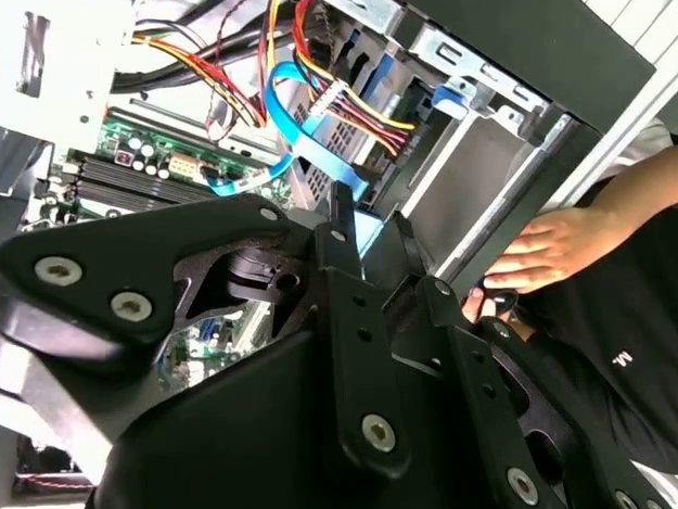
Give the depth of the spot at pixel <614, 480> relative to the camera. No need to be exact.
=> about 8 centimeters
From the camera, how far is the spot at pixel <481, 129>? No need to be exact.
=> about 29 centimeters
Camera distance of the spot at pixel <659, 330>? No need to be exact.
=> about 61 centimeters
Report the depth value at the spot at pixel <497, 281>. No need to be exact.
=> about 50 centimeters
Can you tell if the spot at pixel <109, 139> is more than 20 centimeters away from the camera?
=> yes
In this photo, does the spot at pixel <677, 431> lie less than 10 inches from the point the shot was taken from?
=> no
